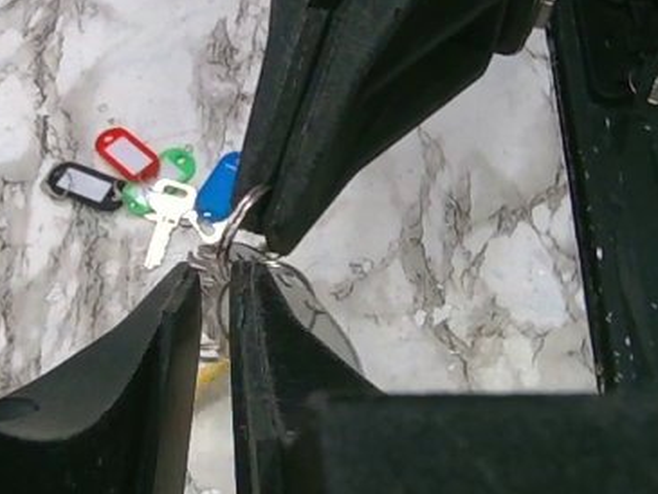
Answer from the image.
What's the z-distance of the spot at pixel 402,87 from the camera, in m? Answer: Estimated at 0.173 metres.
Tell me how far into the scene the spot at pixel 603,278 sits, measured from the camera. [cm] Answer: The camera is 38.4 centimetres from the spot at pixel 603,278.
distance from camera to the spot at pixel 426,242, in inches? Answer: 15.3 inches or so.
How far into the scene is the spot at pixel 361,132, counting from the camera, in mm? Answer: Around 163 millimetres.
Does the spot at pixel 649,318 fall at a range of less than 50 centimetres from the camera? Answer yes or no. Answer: Yes.
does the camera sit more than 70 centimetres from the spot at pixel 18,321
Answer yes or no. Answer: No.
